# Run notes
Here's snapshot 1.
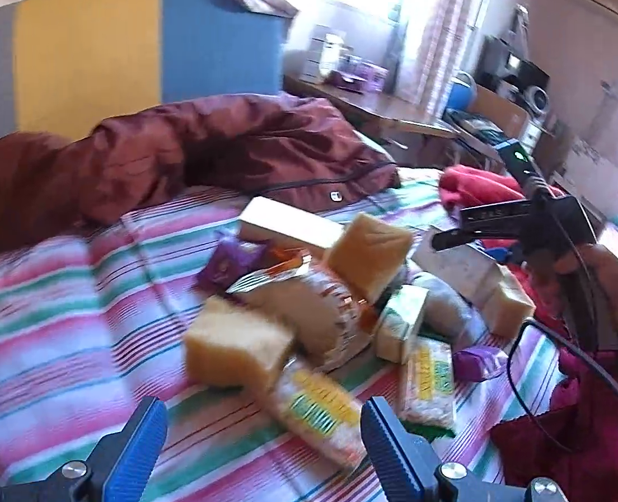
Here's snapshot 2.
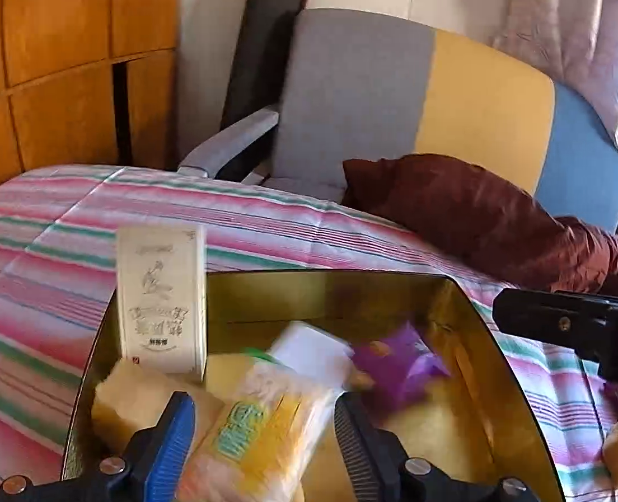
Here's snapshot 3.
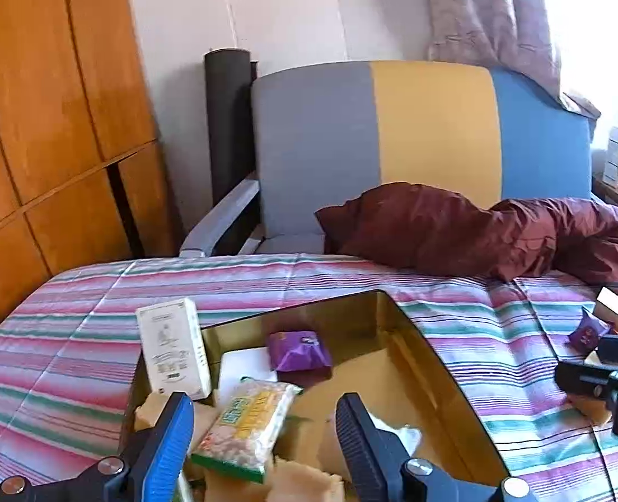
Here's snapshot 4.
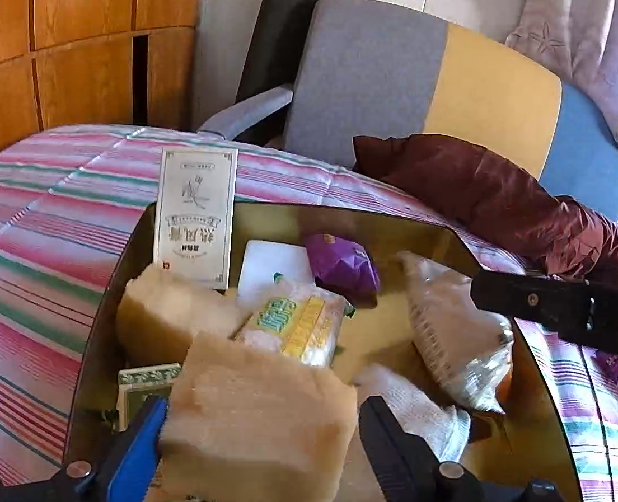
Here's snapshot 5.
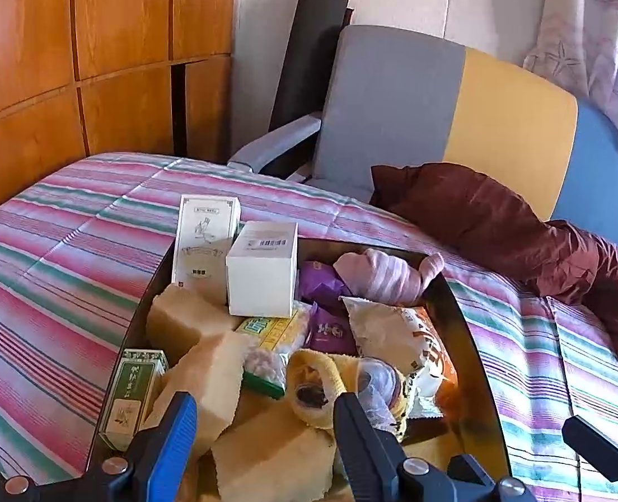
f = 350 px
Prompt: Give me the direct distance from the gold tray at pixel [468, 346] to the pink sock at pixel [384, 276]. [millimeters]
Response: 102mm

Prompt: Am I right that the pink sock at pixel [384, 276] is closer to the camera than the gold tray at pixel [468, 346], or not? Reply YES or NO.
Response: NO

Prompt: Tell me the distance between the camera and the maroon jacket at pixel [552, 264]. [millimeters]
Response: 390mm

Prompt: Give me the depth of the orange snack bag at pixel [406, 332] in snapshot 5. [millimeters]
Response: 242mm

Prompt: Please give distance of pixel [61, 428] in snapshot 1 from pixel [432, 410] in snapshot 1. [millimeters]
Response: 264mm

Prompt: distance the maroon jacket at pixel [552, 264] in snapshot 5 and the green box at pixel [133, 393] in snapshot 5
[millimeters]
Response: 501mm

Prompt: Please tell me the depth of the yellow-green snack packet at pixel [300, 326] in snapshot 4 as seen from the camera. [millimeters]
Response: 182mm

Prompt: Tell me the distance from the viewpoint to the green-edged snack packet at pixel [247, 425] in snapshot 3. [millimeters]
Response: 230mm

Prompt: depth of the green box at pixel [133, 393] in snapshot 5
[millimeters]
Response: 178mm

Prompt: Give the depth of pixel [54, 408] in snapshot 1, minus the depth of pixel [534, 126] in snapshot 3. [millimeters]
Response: -668mm

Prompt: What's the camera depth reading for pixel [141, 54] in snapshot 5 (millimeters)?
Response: 851mm

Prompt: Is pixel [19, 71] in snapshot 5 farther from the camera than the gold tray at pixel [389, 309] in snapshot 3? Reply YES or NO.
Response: YES

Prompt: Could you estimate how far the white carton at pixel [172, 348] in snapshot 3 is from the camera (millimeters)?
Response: 283mm

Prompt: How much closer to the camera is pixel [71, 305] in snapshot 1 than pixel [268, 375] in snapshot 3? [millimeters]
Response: 75mm

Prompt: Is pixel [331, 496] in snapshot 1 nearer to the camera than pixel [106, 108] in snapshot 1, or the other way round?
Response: pixel [331, 496] in snapshot 1

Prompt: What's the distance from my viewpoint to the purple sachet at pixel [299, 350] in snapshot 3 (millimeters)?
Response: 328mm

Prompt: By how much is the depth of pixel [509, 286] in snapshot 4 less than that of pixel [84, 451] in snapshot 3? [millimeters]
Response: 123mm

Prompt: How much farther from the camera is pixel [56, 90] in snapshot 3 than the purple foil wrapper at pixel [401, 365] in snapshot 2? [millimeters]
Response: 515mm

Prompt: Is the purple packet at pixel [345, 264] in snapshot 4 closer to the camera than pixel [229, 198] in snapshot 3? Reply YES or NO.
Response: YES

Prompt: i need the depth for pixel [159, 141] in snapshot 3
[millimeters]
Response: 1255mm

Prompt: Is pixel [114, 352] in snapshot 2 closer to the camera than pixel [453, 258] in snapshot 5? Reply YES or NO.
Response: YES

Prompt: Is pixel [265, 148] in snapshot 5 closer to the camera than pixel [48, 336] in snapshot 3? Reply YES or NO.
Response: NO

